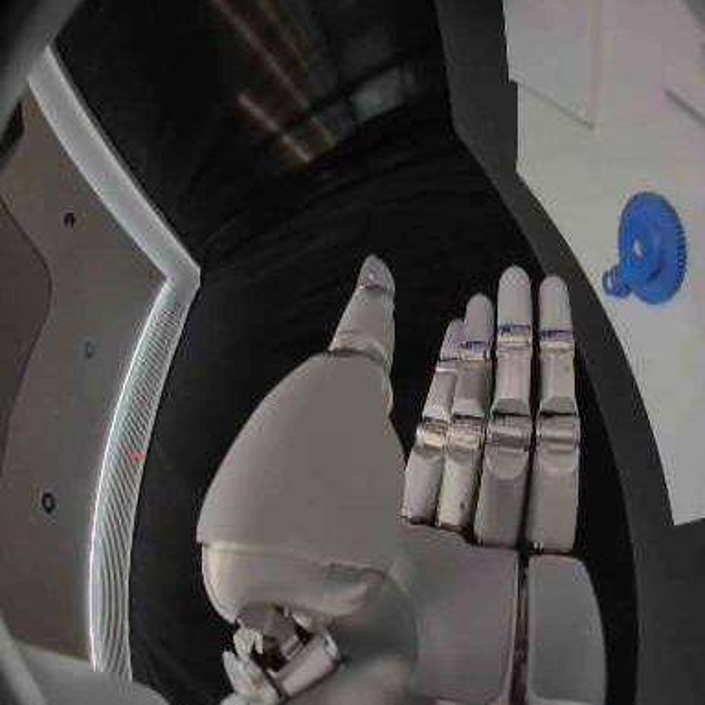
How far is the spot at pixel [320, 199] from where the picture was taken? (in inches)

49.6

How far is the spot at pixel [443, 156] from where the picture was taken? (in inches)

39.3

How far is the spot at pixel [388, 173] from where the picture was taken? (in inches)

43.3

